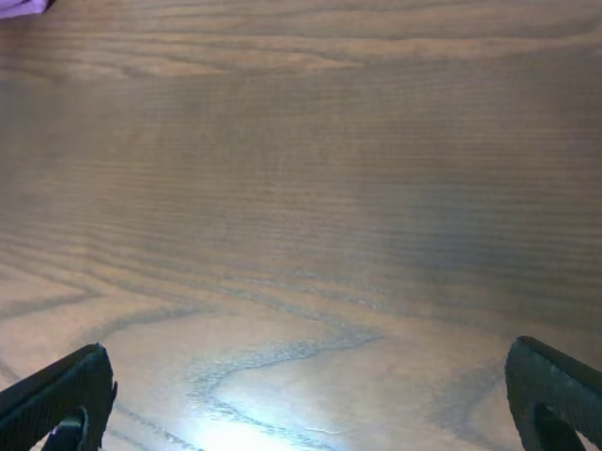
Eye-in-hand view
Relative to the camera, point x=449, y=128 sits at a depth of 9.8 inches.
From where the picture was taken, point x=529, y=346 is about 3.4 inches away.
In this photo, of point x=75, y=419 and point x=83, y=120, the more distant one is point x=83, y=120.
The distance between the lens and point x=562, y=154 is 8.9 inches.
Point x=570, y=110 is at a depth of 9.1 inches.
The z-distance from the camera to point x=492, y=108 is 9.6 inches.
